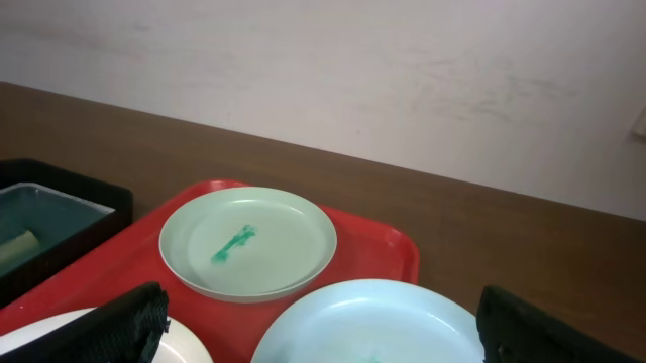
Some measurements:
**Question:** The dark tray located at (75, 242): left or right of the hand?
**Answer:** Left

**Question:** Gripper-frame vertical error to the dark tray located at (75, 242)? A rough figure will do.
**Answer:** 11 cm down

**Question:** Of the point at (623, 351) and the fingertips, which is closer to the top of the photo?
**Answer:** The fingertips

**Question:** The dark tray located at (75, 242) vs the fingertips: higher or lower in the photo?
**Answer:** Higher

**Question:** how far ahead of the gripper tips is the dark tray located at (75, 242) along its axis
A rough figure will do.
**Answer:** 18 cm

